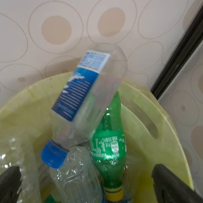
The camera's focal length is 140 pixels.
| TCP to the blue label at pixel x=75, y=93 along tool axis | 9 cm |
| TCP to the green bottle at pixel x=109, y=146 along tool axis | 9 cm |
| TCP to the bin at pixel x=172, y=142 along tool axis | 7 cm |
